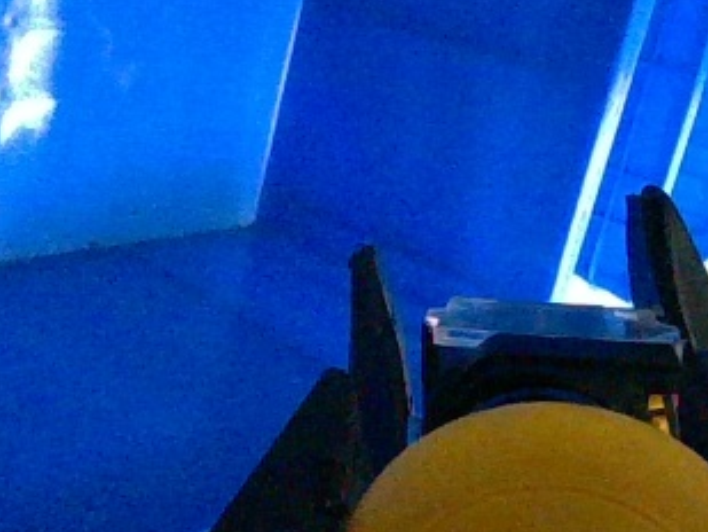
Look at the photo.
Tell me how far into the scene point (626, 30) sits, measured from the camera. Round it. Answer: 39 centimetres
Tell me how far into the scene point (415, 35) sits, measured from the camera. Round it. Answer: 44 centimetres
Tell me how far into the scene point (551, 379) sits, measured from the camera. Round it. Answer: 10 centimetres
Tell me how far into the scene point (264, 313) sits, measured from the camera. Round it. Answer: 40 centimetres
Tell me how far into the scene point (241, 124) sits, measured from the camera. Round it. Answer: 46 centimetres
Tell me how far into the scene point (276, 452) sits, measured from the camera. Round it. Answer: 8 centimetres
